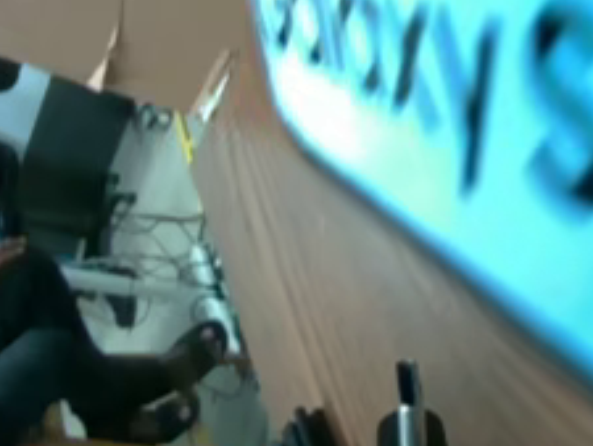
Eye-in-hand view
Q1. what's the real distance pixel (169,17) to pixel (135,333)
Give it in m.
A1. 2.33 m

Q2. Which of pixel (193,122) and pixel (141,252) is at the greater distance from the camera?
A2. Pixel (141,252)

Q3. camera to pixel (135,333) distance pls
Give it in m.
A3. 3.03 m

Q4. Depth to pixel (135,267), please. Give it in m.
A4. 3.16 m

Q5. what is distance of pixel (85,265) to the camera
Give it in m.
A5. 3.24 m

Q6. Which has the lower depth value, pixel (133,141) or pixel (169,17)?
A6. Pixel (169,17)

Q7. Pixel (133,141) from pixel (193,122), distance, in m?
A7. 2.59 m

